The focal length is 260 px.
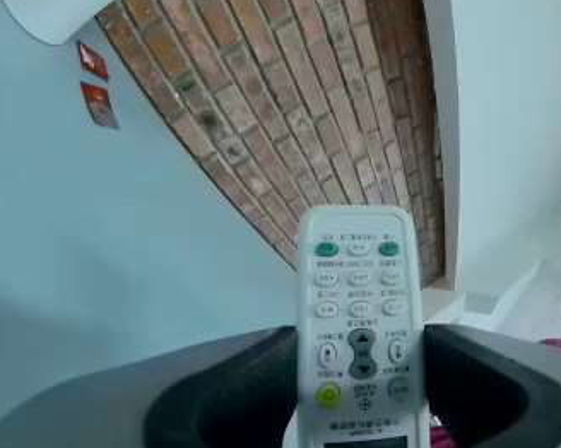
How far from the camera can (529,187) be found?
36.46 inches

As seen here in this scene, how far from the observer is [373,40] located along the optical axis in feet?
1.69

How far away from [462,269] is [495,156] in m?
0.78

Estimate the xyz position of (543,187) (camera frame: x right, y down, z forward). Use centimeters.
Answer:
(151.2, -19.2, 99.2)

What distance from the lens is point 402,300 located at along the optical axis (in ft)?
0.28

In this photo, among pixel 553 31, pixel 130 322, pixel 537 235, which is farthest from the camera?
pixel 537 235

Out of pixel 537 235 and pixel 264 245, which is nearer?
pixel 264 245

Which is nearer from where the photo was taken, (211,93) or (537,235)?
(211,93)

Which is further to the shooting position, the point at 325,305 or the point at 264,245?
the point at 264,245

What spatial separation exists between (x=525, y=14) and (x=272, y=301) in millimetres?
1058

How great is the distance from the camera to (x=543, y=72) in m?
0.50

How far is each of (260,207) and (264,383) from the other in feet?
2.30

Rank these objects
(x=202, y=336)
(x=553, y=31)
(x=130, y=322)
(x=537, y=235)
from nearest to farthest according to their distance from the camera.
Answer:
(x=130, y=322)
(x=202, y=336)
(x=553, y=31)
(x=537, y=235)

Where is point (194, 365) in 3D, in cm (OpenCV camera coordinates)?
(-2.3, 3.5, 6.4)

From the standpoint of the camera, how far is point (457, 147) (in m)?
0.64

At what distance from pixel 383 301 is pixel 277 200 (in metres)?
0.69

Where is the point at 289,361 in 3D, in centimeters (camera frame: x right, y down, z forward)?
(0.1, 4.6, 8.3)

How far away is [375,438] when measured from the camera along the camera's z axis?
0.07m

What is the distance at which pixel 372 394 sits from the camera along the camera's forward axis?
0.251 ft

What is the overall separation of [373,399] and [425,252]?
1.34 meters

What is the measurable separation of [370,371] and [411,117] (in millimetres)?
801

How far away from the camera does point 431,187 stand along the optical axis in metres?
0.91

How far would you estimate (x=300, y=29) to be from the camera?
48.0 cm
